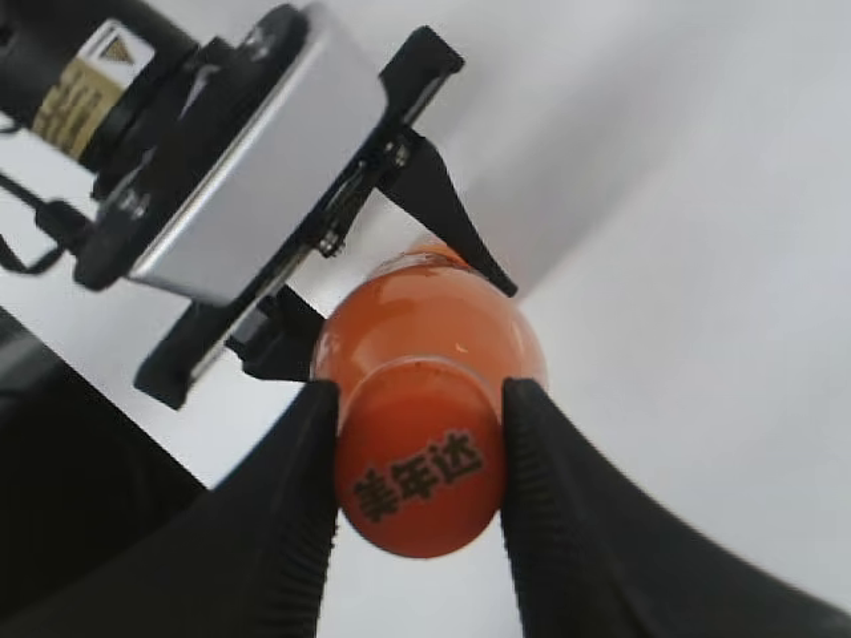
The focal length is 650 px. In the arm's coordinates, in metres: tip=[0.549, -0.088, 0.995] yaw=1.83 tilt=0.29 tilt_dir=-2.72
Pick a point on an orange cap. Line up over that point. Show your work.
Orange cap: at (419, 459)
Where the gripper would land: (422, 431)
Error right in the image ≈ 0.000 m
Error up in the image ≈ 0.000 m
Image right, in the arm's axes = (cos(yaw), sin(yaw)) = (cos(1.83), sin(1.83)) = (-0.256, 0.967)
Image up, in the arm's axes = (-sin(yaw), cos(yaw)) = (-0.967, -0.256)
Move = error right * image right + error up * image up = 0.000 * (-0.256, 0.967) + 0.000 * (-0.967, -0.256) = (0.000, 0.000) m
Target = tip + move = (0.549, -0.088) + (0.000, 0.000) = (0.549, -0.088) m
Length of the move = sqrt(0.000^2 + 0.000^2) = 0.000 m
Lined up before moving (within 0.02 m)? 0.000 < 0.02, so yes
